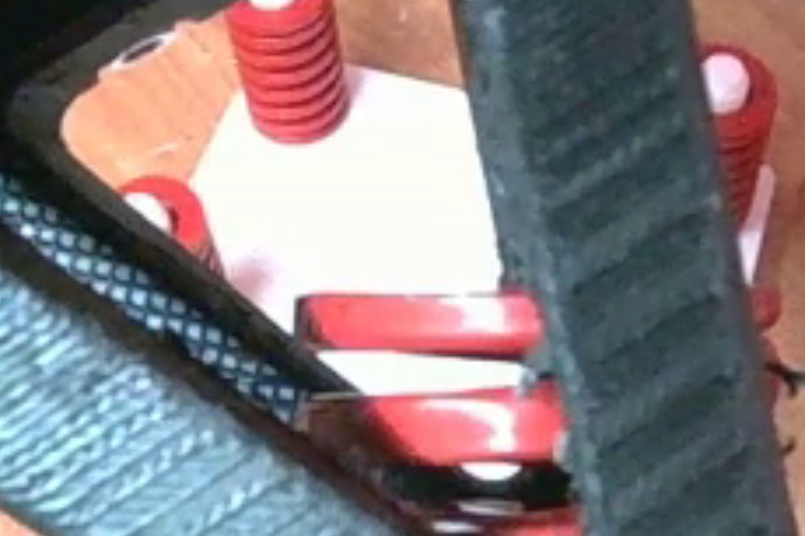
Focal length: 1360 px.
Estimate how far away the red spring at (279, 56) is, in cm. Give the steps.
Physical size: about 2.7 cm
Edge pixels: (238, 65), (337, 45)
Apparent size = sqrt((337 - 238)^2 + (65 - 45)^2) = 101 px
Distance = focal length * physical size / apparent size = 1360 * 2.7 / 101 = 36.4 cm
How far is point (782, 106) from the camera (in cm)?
42.4
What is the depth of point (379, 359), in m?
0.085
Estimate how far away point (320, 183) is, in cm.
38.8
